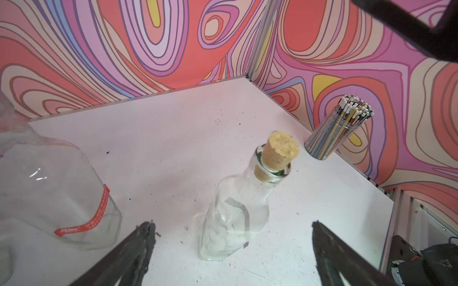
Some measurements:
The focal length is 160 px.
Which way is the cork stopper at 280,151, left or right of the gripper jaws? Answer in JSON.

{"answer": "right"}

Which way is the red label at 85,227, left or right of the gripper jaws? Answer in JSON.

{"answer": "left"}

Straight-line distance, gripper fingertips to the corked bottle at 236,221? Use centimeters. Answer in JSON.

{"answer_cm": 7.9}

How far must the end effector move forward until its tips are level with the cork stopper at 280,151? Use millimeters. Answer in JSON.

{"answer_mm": 28}

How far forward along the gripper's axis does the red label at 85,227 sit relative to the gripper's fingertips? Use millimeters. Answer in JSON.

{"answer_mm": 61}

